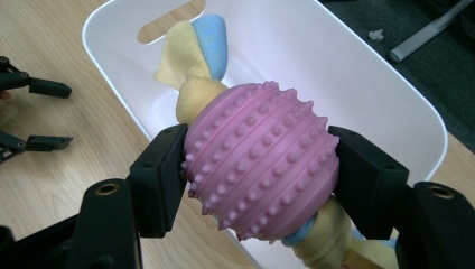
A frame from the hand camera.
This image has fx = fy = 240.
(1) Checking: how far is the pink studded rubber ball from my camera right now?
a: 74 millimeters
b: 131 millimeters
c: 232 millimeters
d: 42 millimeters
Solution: a
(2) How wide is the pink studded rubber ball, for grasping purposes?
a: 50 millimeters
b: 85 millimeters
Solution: a
